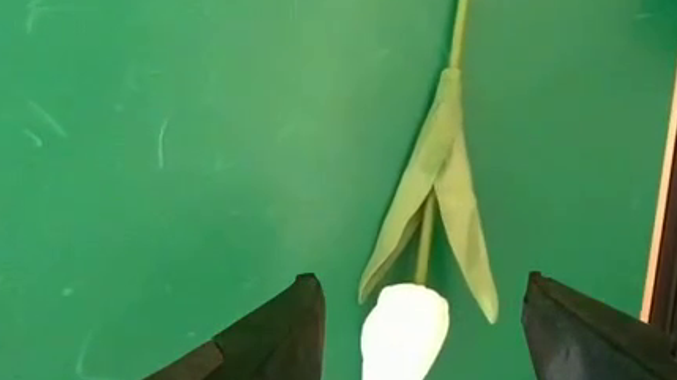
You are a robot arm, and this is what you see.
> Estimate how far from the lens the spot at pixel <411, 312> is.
17.9 cm.
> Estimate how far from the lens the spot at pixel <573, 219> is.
22.3 cm.
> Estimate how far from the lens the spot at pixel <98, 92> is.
19.3 cm.
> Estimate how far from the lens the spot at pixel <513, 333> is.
21.4 cm.
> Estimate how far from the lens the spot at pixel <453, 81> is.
20.5 cm.
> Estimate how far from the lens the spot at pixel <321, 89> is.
20.7 cm.
